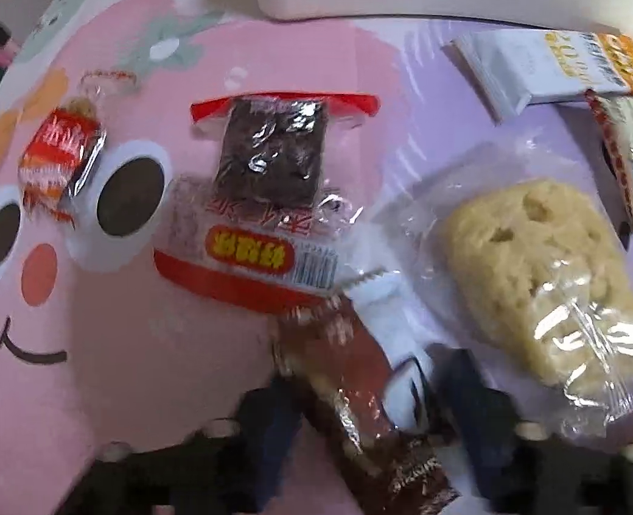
[INFO] the point at (429, 261) depth from viewpoint: 5in
[INFO] distance from camera to the point at (630, 255): 5in
[INFO] the point at (602, 229) camera depth: 4in
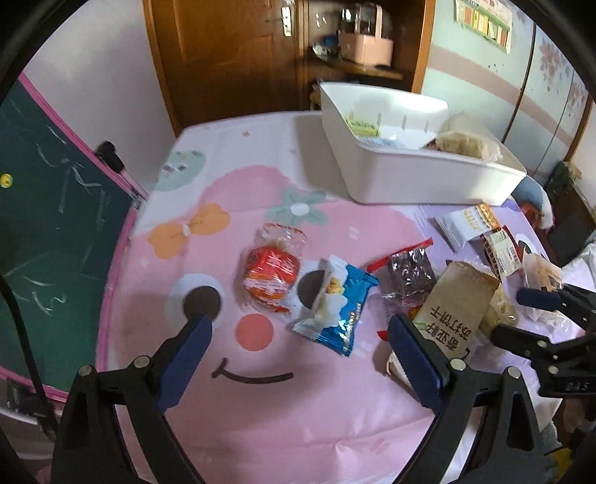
[INFO] the point at (299, 213) depth from viewpoint: 10in
[INFO] distance from camera to the point at (228, 239): 10in
[INFO] the point at (393, 246) camera depth: 9in
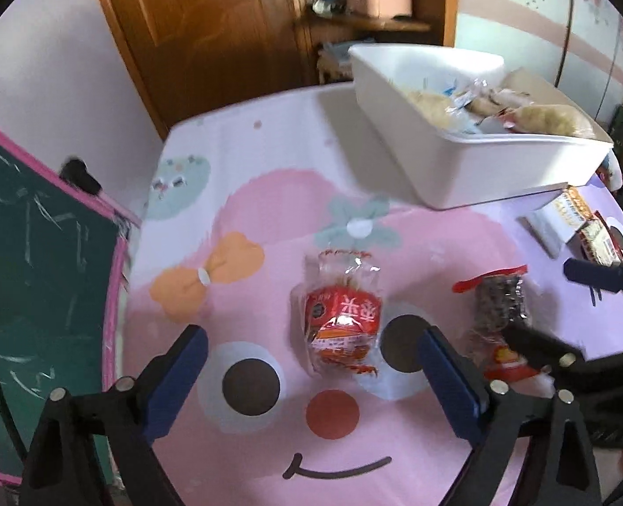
[INFO] the point at (252, 195) depth from viewpoint: 11in
[INFO] distance from camera to the point at (174, 356): 3in
[INFO] the point at (466, 248) camera depth: 8in
